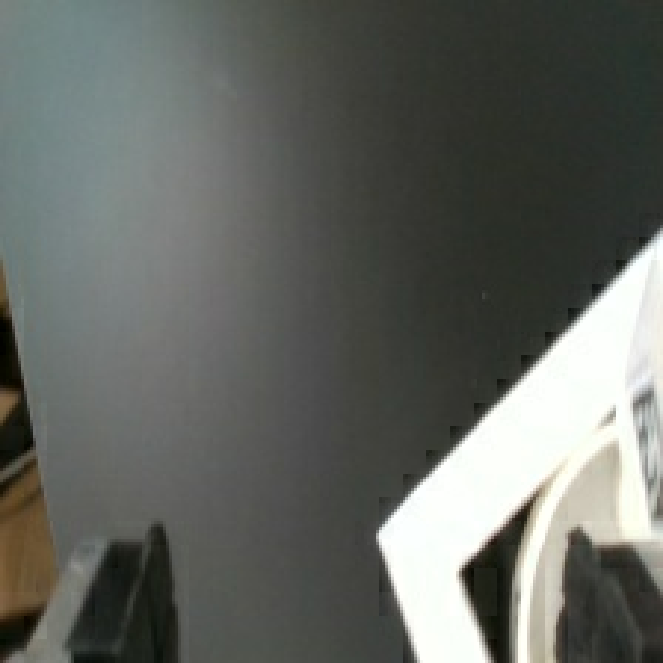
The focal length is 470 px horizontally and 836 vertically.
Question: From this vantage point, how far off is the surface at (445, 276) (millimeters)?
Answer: around 209 millimeters

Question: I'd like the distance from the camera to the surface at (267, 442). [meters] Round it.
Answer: around 0.22 meters

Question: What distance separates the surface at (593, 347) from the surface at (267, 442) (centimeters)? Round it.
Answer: around 14 centimeters

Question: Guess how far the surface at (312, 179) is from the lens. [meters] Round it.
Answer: around 0.23 meters

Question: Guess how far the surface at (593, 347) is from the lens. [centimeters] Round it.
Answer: around 16 centimeters

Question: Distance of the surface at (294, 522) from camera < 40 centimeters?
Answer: yes

